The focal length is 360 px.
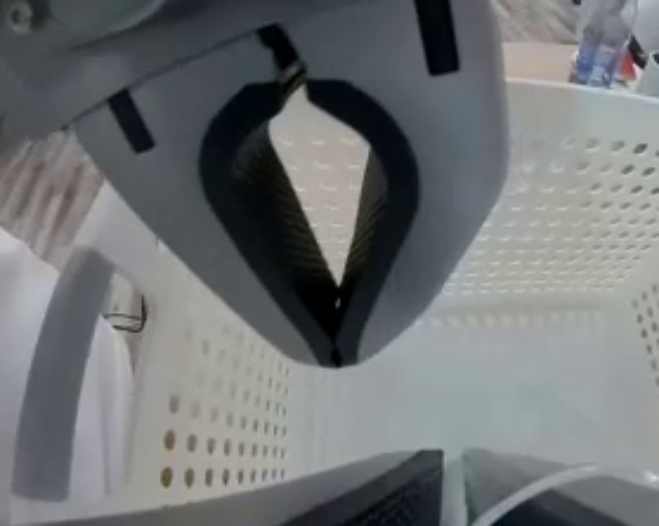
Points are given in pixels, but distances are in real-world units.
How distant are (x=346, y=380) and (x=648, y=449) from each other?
304mm

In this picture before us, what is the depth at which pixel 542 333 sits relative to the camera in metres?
0.302

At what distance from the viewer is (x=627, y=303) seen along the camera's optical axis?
282 millimetres

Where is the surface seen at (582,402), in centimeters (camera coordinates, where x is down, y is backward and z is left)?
(13.5, -26.4, -23.0)

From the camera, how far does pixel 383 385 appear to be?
0.314m

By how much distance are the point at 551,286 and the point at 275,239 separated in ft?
0.906

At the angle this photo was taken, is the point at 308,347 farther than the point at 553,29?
No

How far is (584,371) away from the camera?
27.5cm

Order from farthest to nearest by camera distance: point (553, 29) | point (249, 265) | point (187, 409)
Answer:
point (553, 29), point (187, 409), point (249, 265)

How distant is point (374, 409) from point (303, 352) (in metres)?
0.215

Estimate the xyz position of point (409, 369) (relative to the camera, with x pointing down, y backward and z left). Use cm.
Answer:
(9.8, -31.5, -7.0)

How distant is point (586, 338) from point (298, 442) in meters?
0.295

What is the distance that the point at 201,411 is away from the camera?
0.688ft

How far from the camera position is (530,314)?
311mm

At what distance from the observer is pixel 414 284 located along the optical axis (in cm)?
10.4

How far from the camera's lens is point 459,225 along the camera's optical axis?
3.68 inches

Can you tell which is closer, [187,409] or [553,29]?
[187,409]

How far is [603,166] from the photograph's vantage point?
16.9 centimetres

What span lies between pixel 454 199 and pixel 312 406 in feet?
0.892

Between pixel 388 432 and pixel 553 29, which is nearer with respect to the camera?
pixel 388 432

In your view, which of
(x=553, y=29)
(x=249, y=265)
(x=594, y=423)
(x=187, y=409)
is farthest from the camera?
(x=553, y=29)

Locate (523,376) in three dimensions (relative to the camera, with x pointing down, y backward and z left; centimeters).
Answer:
(10.8, -28.9, -17.5)

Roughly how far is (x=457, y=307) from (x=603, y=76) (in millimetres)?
436
